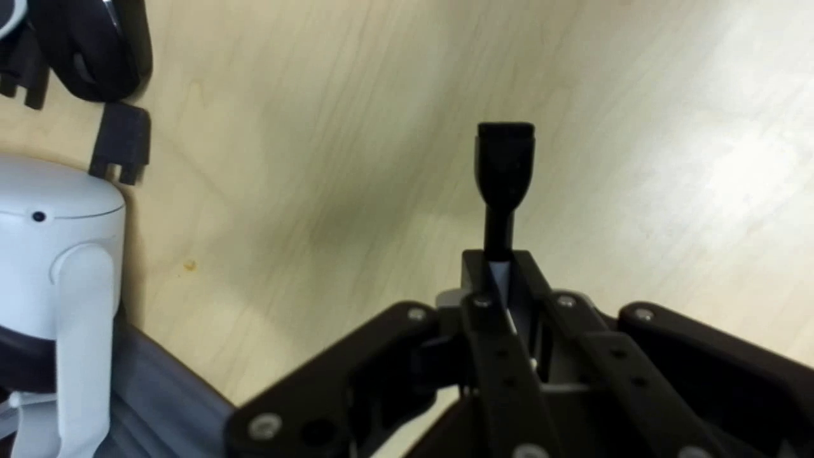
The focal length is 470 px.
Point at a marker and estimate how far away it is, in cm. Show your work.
Location: (505, 172)
Edge pixels: (505, 122), (505, 259)
Apparent size = 259 - 122 = 137 px
True size ≈ 4.8 cm
Depth = focal length × true size / apparent size = 470 × 4.8 / 137 = 16.5 cm
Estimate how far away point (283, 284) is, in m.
0.309
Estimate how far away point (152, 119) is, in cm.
29.8
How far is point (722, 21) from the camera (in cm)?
24.3
